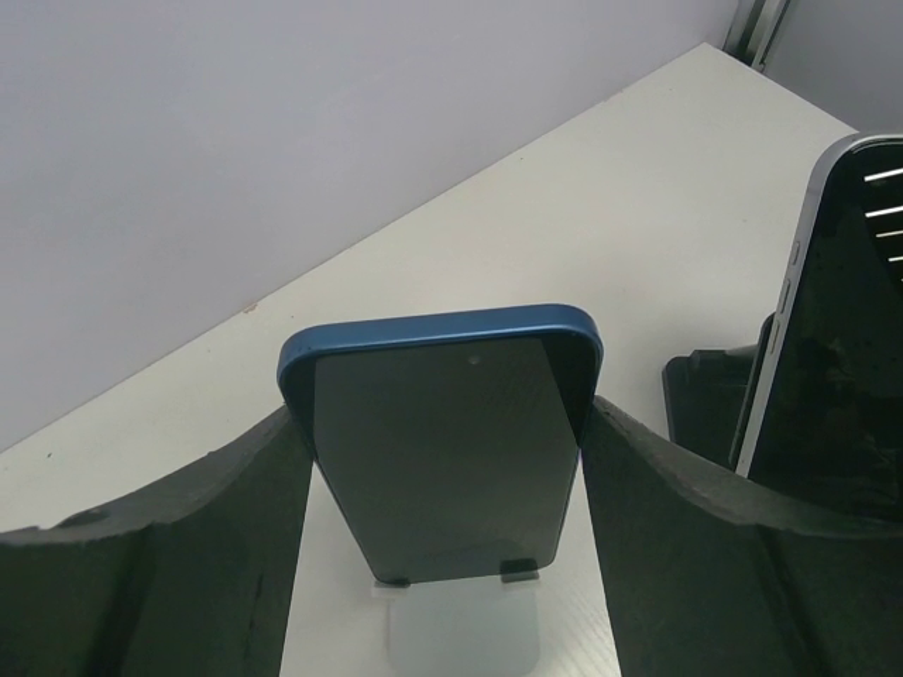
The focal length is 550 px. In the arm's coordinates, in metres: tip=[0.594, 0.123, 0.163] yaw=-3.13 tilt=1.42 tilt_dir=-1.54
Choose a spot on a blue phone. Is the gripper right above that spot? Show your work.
Blue phone: pixel (445, 452)
Where the gripper would land: (448, 410)
Offset right in the image ≈ 0.000 m
Offset up in the image ≈ -0.013 m
Image right, in the arm's axes = (cos(yaw), sin(yaw)) = (cos(-3.13), sin(-3.13)) = (-1.000, -0.012)
Image up, in the arm's axes = (-sin(yaw), cos(yaw)) = (0.012, -1.000)
Move = offset right * image right + offset up * image up = 0.000 * (-1.000, -0.012) + (-0.013) * (0.012, -1.000) = (0.000, 0.013) m
Goal = tip + move = (0.594, 0.123) + (0.000, 0.013) = (0.594, 0.136) m
Distance to move = sqrt(0.000^2 + 0.013^2) = 0.013 m
Lined up (within 0.02 m)? 0.013 < 0.02, so yes
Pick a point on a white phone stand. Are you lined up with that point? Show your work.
White phone stand: pixel (459, 626)
Where the gripper would land: (448, 410)
Offset right in the image ≈ -0.013 m
Offset up in the image ≈ -0.044 m
Image right, in the arm's axes = (cos(yaw), sin(yaw)) = (cos(-3.13), sin(-3.13)) = (-1.000, -0.012)
Image up, in the arm's axes = (-sin(yaw), cos(yaw)) = (0.012, -1.000)
Move = offset right * image right + offset up * image up = -0.013 * (-1.000, -0.012) + (-0.044) * (0.012, -1.000) = (0.012, 0.044) m
Goal = tip + move = (0.594, 0.123) + (0.012, 0.044) = (0.606, 0.167) m
Distance to move = sqrt(0.012^2 + 0.044^2) = 0.046 m
Lined up (within 0.02 m)? 0.046 >= 0.02, so no
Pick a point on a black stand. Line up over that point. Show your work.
Black stand: pixel (706, 397)
Where the gripper would land: (448, 410)
Offset right in the image ≈ 0.117 m
Offset up in the image ≈ 0.061 m
Image right, in the arm's axes = (cos(yaw), sin(yaw)) = (cos(-3.13), sin(-3.13)) = (-1.000, -0.012)
Image up, in the arm's axes = (-sin(yaw), cos(yaw)) = (0.012, -1.000)
Move = offset right * image right + offset up * image up = 0.117 * (-1.000, -0.012) + 0.061 * (0.012, -1.000) = (-0.116, -0.062) m
Goal = tip + move = (0.594, 0.123) + (-0.116, -0.062) = (0.478, 0.061) m
Distance to move = sqrt((-0.116)^2 + (-0.062)^2) = 0.132 m
Lined up before the move (within 0.02 m)? 0.132 >= 0.02, so no
